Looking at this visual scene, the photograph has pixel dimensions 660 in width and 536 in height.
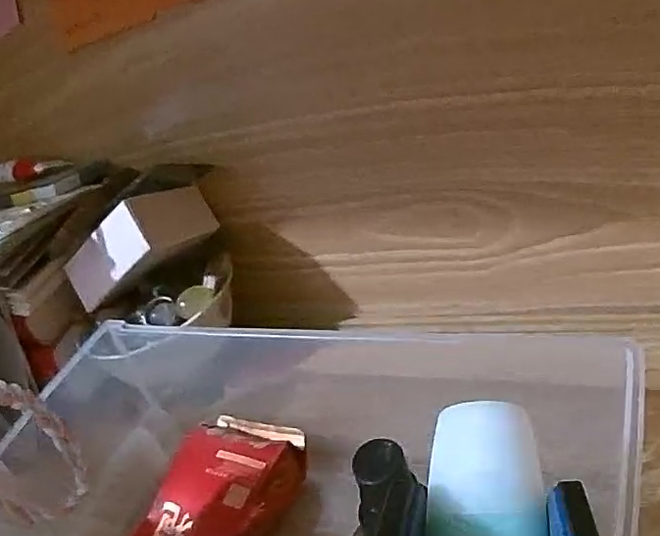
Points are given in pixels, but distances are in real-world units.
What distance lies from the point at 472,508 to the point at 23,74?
1.412ft

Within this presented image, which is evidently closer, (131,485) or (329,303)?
(131,485)

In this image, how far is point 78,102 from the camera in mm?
385

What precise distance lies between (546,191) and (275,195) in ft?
0.522

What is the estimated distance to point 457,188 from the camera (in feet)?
1.053

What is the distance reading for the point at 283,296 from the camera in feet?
1.317

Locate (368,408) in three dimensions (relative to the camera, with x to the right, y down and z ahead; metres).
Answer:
(0.016, 0.060, 0.255)

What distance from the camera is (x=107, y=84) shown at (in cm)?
37.0

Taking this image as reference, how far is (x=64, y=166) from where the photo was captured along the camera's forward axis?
1.338 feet

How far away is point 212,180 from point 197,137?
2.9 centimetres

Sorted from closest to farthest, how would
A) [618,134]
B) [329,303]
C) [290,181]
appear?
[618,134] < [290,181] < [329,303]

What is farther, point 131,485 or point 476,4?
point 131,485

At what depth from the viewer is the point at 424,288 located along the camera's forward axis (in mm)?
360

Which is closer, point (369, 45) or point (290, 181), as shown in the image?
point (369, 45)

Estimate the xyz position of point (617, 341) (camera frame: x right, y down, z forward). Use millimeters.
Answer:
(99, 24, 192)

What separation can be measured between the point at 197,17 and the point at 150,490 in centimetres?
26.0

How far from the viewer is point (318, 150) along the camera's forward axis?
341mm

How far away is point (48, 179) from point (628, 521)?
39.4 centimetres

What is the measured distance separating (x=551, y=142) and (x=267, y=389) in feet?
0.603

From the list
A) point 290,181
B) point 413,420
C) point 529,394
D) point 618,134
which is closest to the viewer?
point 529,394

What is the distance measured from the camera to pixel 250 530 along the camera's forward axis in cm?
23.5

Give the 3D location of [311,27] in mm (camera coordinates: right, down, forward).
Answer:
(-15, -127, 305)

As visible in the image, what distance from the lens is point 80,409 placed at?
282 millimetres
